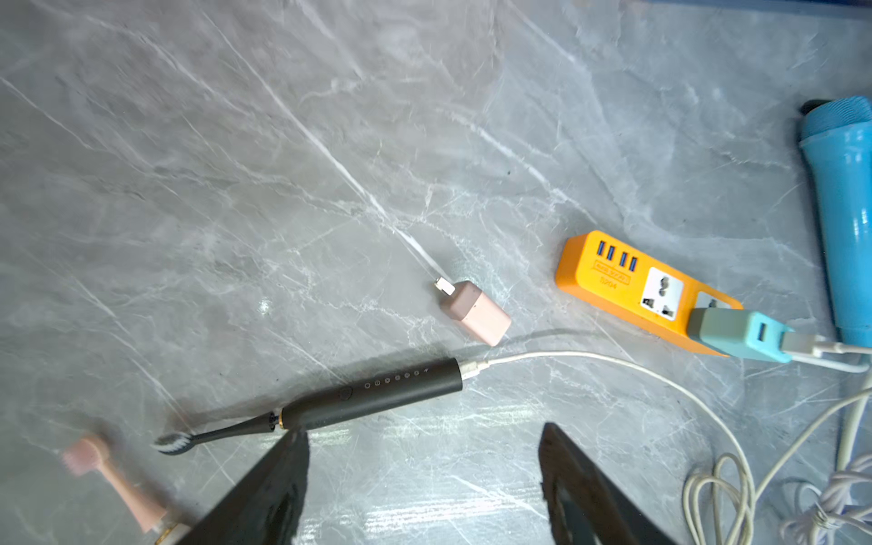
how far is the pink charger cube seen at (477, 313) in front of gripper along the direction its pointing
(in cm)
12.4 cm forward.

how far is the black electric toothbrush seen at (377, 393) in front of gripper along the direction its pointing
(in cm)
10.2 cm forward.

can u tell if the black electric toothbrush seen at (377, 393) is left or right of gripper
Left, I think.

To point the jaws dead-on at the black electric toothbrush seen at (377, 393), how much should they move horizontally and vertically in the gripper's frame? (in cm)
Go 3.7 cm left and 9.4 cm down.

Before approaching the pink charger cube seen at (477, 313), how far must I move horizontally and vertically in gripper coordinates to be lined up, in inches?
Go 1.4 in right and 1.6 in down.

